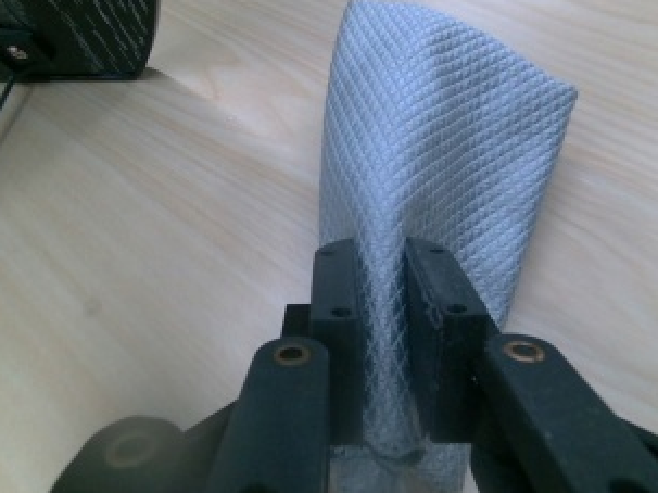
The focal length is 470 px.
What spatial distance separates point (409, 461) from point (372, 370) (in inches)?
0.76

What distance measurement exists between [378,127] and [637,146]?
10.6cm

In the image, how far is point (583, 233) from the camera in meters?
0.140

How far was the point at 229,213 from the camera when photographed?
158mm

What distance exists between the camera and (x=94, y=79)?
20.0cm

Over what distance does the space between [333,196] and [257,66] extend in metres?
0.107

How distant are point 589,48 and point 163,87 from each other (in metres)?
0.172

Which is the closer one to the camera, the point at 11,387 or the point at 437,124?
the point at 437,124

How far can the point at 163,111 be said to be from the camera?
0.188 m

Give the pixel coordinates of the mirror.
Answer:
(61, 29)

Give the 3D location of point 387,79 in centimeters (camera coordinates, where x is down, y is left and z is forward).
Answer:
(-3.9, -1.4, 11.1)

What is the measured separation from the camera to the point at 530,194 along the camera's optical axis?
0.392 ft

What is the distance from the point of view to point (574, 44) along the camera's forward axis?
0.188 m

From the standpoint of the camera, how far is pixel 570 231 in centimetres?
14.2

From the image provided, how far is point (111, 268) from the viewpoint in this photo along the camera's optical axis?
0.151 metres

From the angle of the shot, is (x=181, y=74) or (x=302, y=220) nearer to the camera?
(x=302, y=220)

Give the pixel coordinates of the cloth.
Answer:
[441,144]

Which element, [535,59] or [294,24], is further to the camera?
[294,24]

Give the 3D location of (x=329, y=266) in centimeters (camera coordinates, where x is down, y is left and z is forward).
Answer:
(0.4, 0.0, 9.0)
